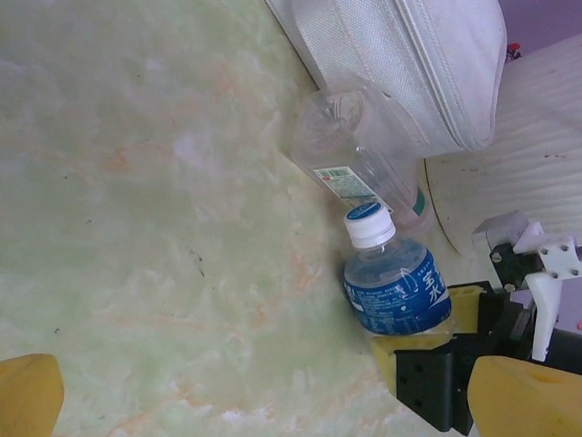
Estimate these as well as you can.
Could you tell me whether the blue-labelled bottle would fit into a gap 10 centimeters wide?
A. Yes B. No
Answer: A
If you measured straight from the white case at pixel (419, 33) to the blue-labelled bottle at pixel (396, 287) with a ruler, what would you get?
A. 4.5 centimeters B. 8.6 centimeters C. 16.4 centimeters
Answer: C
